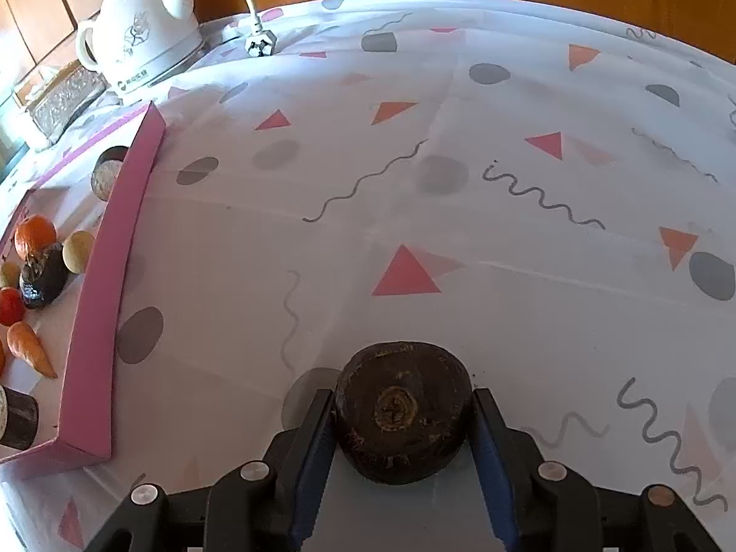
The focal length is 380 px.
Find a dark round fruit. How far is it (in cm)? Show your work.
Pixel: (401, 397)
Edges: (335, 408), (467, 417)
Span in pixels = √((467 − 335)² + (417 − 408)²) = 132 px
Actual span ≈ 3.8 cm
Depth = focal length × actual span ÷ span in pixels = 380 × 3.8 ÷ 132 = 10.9 cm
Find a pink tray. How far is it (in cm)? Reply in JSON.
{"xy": [89, 420], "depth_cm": 10.6}
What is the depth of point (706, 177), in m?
0.17
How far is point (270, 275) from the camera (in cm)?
16.0
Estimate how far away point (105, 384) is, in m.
0.13
